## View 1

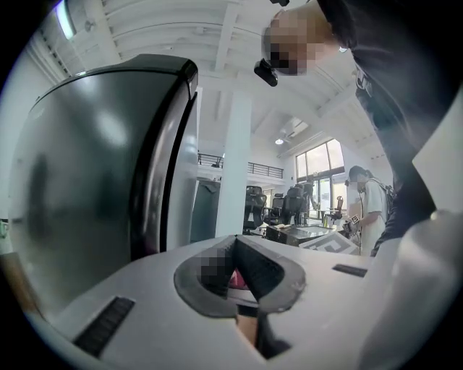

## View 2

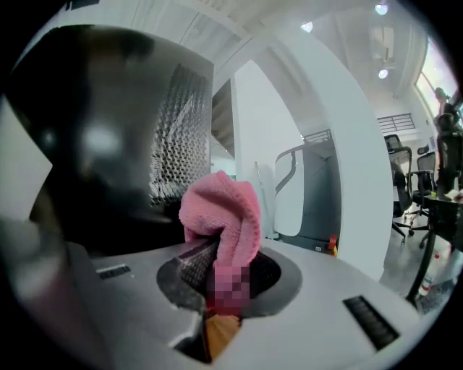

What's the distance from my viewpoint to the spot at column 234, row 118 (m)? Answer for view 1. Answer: 1.05 m.
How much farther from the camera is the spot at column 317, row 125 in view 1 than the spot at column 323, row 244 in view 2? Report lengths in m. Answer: 1.04 m.
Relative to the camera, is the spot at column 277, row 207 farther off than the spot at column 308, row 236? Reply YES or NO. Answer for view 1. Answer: YES.
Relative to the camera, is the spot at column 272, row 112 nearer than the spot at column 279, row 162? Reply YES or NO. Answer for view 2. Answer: NO.
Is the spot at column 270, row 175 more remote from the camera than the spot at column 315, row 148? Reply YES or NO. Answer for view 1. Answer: YES.
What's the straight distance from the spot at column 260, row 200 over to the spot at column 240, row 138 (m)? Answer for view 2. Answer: 0.72 m.
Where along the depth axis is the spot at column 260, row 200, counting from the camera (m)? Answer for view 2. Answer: 1.19 m.
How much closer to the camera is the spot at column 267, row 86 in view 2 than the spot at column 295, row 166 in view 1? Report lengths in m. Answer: 4.57 m.
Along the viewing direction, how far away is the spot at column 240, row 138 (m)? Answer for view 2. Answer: 1.11 m.
